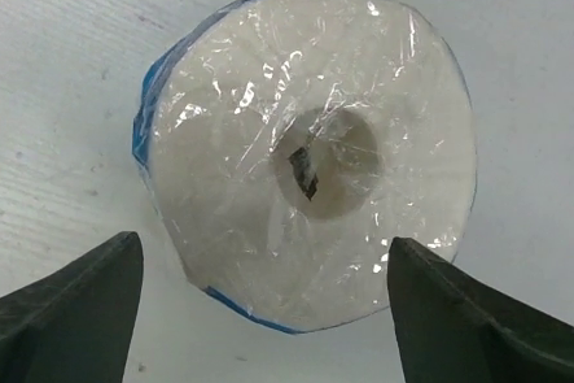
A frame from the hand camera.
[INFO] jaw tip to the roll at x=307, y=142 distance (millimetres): 31
